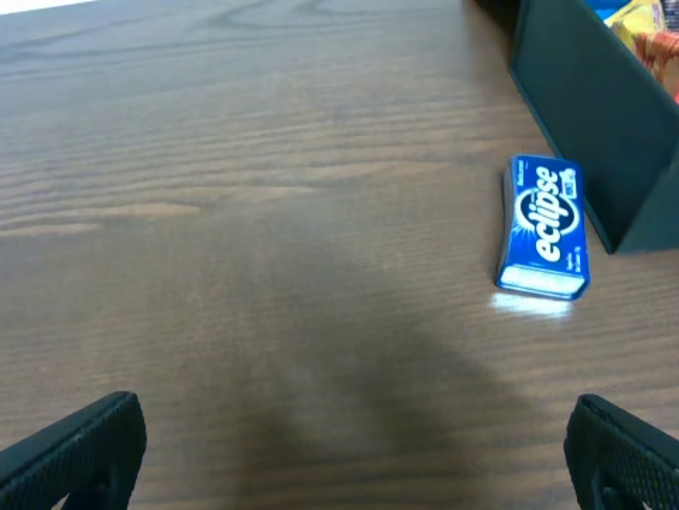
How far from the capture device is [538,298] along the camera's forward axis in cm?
22.3

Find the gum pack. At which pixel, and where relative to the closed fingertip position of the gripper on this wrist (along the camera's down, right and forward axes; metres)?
(546, 225), offset (-0.048, 0.099, 0.124)

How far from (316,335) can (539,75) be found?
0.729 feet

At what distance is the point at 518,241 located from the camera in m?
0.216

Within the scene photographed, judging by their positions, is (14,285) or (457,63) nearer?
(14,285)

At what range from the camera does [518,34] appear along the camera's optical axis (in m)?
0.318

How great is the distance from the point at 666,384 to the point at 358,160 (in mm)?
202

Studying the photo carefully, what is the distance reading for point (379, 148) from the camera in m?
0.302

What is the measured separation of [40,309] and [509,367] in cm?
24.0

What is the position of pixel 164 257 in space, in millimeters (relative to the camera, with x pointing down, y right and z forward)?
(1, -98, 261)

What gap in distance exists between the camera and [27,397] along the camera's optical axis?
0.707 feet

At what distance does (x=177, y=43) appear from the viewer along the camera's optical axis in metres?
0.418

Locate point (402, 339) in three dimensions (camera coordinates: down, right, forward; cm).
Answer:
(4.0, 3.0, 21.6)

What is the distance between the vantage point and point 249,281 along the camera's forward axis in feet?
0.804

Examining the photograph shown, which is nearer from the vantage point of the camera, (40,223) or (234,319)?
(234,319)

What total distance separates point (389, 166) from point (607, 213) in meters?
0.126

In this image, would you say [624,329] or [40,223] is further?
[40,223]

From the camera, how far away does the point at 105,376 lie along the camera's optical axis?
0.718 ft
